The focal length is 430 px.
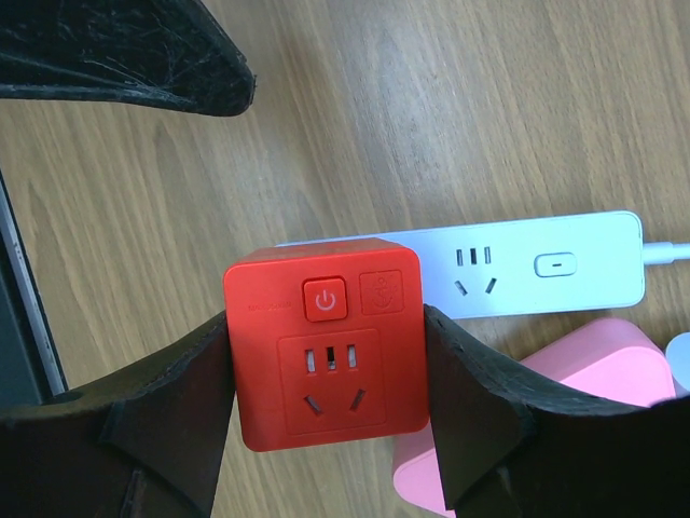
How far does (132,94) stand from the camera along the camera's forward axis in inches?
3.74

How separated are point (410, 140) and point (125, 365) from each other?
0.215m

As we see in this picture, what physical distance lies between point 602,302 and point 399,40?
0.163 metres

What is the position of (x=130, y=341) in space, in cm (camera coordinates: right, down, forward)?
(-13.2, 4.8, 25.8)

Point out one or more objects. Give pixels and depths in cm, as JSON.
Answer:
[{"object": "red cube plug", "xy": [328, 357], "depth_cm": 12.9}, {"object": "white power strip", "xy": [539, 264], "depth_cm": 19.2}]

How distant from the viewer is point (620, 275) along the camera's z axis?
0.618ft

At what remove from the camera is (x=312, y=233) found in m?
0.237

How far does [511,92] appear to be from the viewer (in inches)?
8.48

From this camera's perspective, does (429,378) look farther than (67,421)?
Yes

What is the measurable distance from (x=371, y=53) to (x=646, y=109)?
0.458 feet

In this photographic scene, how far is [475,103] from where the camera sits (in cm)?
21.8

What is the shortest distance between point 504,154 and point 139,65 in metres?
0.179

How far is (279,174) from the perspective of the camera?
9.31 inches

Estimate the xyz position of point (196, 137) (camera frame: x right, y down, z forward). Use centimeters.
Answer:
(-8.6, -7.1, 24.2)

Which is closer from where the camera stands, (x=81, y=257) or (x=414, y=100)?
(x=414, y=100)

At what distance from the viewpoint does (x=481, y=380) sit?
0.084 m

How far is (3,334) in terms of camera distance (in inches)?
10.65

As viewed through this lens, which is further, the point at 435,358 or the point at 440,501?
the point at 440,501
